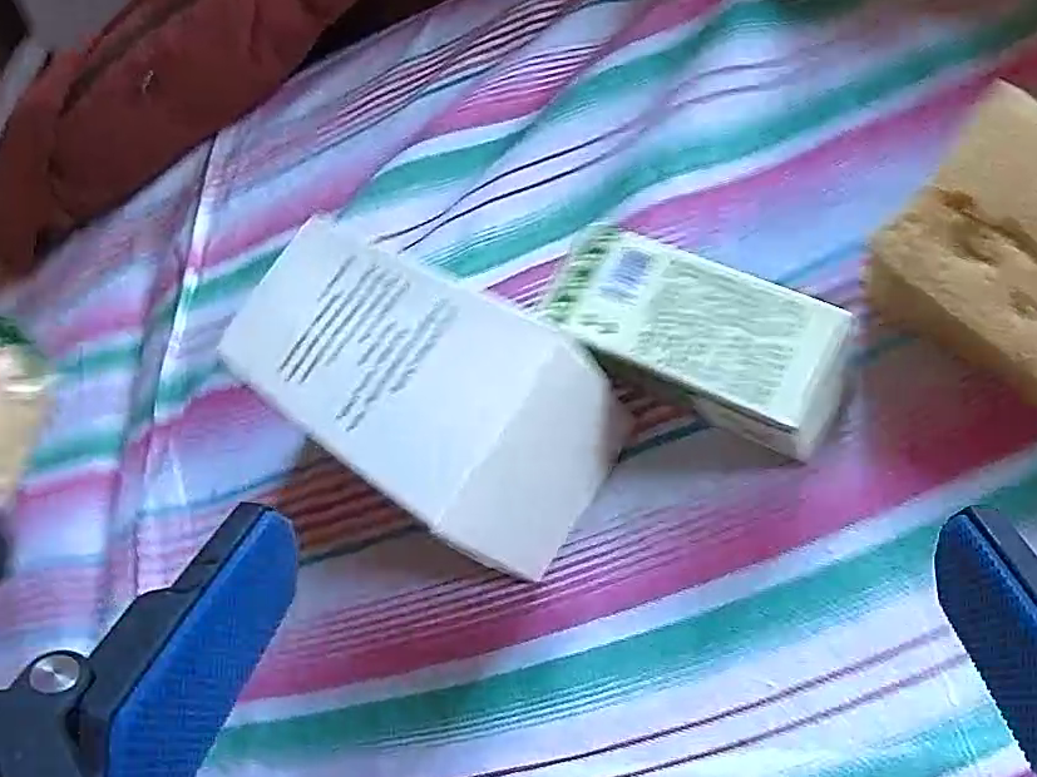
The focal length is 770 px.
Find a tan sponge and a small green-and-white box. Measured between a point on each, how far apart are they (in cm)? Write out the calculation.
Tan sponge: at (1032, 257), depth ≈ 15.5 cm
Small green-and-white box: at (706, 338), depth ≈ 17.2 cm
Difference in the image plane ≈ 7.5 cm
Depth difference = 17.2 - 15.5 = 1.7 cm
Total distance = √(difference in the image plane² + depth difference²) = √(7.5² + 1.7²) = 7.7 cm
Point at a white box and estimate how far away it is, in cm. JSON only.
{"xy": [431, 392], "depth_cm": 16.3}
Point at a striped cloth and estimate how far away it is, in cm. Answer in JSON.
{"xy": [682, 756], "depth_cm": 15.0}
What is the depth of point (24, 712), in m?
0.054
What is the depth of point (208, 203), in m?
0.318
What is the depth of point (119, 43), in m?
0.305
